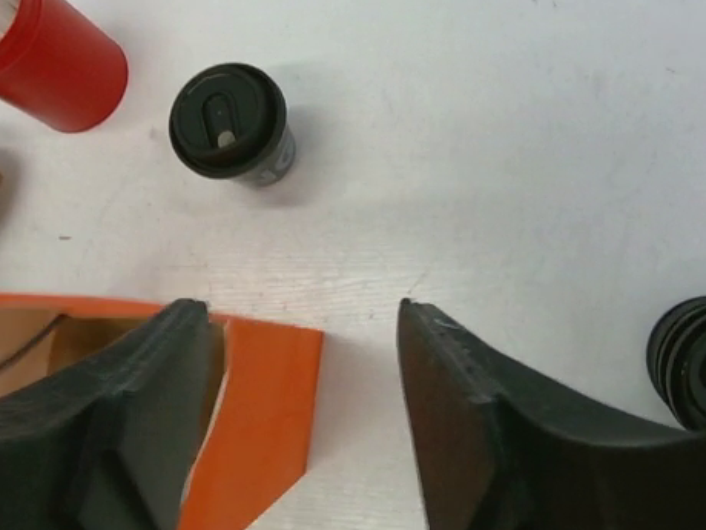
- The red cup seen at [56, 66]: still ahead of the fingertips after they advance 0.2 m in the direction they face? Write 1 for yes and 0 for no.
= 1
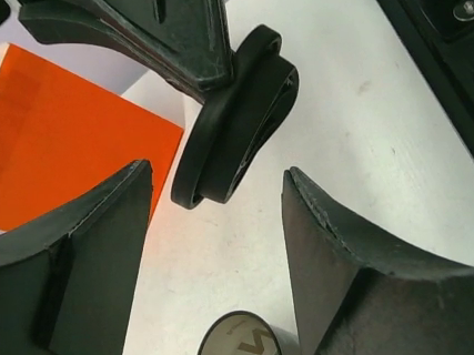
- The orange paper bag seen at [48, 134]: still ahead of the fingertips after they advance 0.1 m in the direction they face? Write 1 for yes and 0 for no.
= 1
